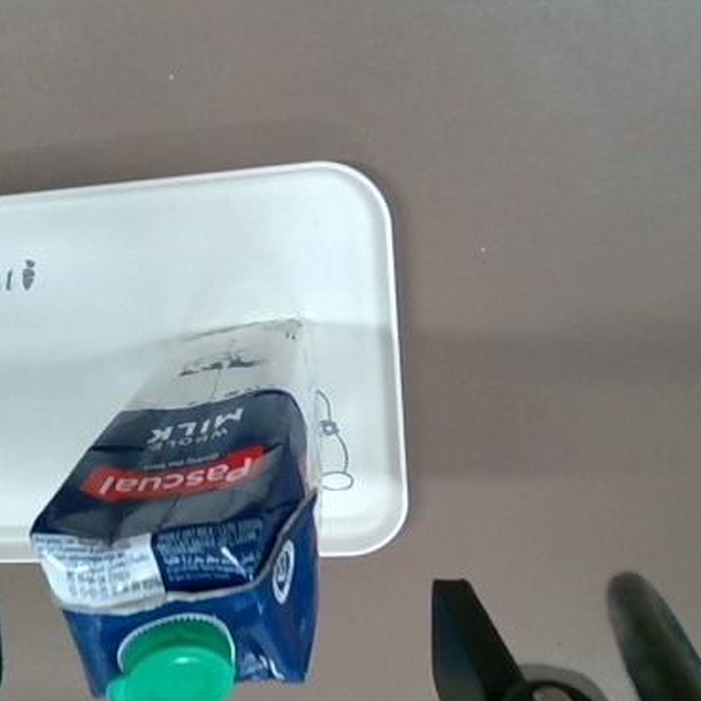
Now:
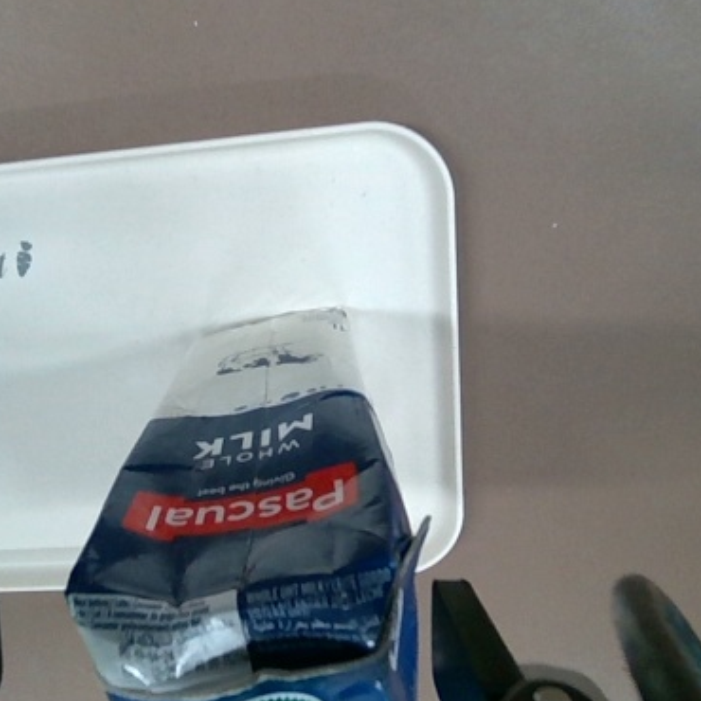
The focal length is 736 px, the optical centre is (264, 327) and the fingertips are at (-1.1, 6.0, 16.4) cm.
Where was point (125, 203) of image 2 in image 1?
[114, 228]
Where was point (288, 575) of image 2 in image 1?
[191, 523]
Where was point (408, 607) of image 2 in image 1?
[301, 560]
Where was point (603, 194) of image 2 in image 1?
[527, 222]
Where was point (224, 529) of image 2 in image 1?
[158, 494]
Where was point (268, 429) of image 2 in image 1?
[208, 420]
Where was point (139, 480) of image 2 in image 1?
[100, 457]
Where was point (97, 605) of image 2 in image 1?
[52, 542]
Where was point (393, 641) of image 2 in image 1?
[281, 580]
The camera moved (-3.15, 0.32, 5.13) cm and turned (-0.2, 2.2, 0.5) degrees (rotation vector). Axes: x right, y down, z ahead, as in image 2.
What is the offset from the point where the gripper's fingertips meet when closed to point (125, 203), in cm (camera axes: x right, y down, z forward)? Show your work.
Same point in image 1: (114, 228)
Lens distortion: small
Corrected for the turn = (114, 228) rotated by (0.2, -2.2, -0.5) degrees = (83, 226)
Parallax in x = 83 - 125 = -42 px
Pixels from centre = 83 - 264 = -181 px
Depth = (focal length * move right - pixels from centre * move ahead) / parallax = (736 * (-3.15) - (-181) * 5.13) / (-42) = (-2318.4 - (-928.53)) / (-42) = -1389.87 / (-42) = 33.1 cm
Right of the camera = (x - centre x) * depth / focal length = (125 - 264) * 33.1 / 736 = -6.3 cm
Down from the camera = (y - centre y) * depth / focal length = (203 - 327) * 33.1 / 736 = -5.6 cm
From the fingertips = (right, down, depth) - fingertips = (-6.3, -5.6, 33.1) - (-1.1, 6.0, 16.4) = (-5.2, -11.6, 16.7) cm
Between the fingers? no
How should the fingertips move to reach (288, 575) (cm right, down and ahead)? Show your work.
Same point in image 1: (191, 523)
Lens distortion: small
Corrected for the turn = (191, 523) rotated by (0.2, -2.2, -0.5) degrees = (164, 522)
Parallax in x = 164 - 288 = -124 px
Pixels from centre = 164 - 264 = -100 px
Depth = (focal length * move right - pixels from centre * move ahead) / parallax = (736 * (-3.15) - (-100) * 5.13) / (-124) = (-2318.4 - (-513)) / (-124) = -1805.4 / (-124) = 14.6 cm
Right of the camera = (x - centre x) * depth / focal length = (288 - 264) * 14.6 / 736 = 0.5 cm
Down from the camera = (y - centre y) * depth / focal length = (575 - 327) * 14.6 / 736 = 4.9 cm
From the fingertips = (right, down, depth) - fingertips = (0.5, 4.9, 14.6) - (-1.1, 6.0, 16.4) = (1.6, -1.1, -1.8) cm
Between the fingers? maybe
